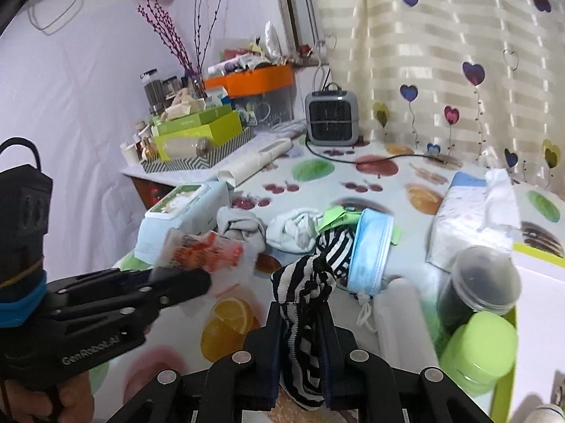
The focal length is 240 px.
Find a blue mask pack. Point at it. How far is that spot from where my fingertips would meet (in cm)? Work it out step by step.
Where the fingertips would meet: pixel (298, 315), depth ≈ 12.9 cm
Blue mask pack: pixel (373, 231), depth ≈ 22.7 cm
Forward = object depth − fingertip depth = 22.7 − 12.9 = 9.8 cm
Right of the fingertips ≈ 7.4 cm
Down from the fingertips ≈ -5.2 cm
Distance = √(forward² + right² + down²) = √(9.8² + 7.4² + (-5.2)²) = 13.3 cm
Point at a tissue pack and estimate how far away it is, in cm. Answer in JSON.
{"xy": [468, 219], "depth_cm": 19.2}
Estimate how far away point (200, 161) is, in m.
0.552
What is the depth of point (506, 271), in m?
0.152
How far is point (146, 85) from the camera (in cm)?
74.7
